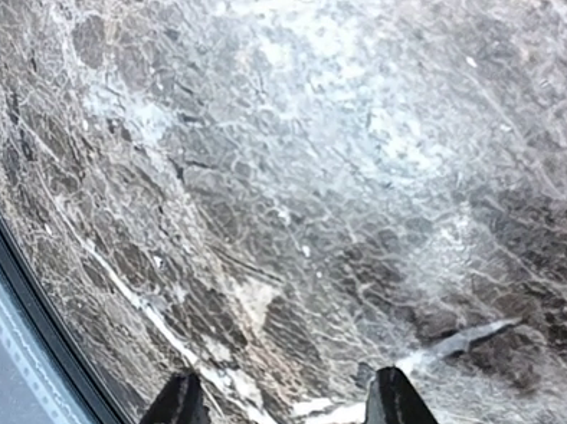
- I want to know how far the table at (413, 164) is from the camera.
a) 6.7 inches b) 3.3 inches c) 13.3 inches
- b
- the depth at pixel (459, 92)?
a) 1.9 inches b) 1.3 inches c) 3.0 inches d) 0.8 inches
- c
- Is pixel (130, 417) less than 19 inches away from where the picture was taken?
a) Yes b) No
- a
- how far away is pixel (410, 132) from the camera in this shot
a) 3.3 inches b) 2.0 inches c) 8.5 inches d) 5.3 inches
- a
